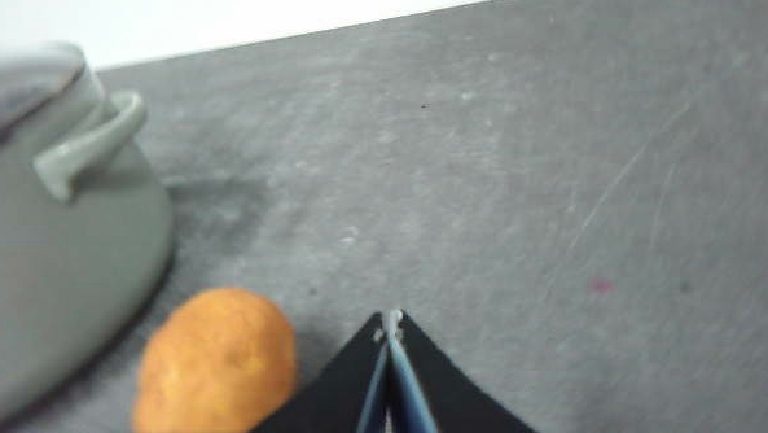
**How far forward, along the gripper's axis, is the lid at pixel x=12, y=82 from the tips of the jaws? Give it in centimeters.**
27.9 cm

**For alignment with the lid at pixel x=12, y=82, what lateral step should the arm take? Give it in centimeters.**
left by 24.9 cm

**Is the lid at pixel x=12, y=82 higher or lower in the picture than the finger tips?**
higher

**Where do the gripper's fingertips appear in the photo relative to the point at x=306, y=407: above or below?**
above

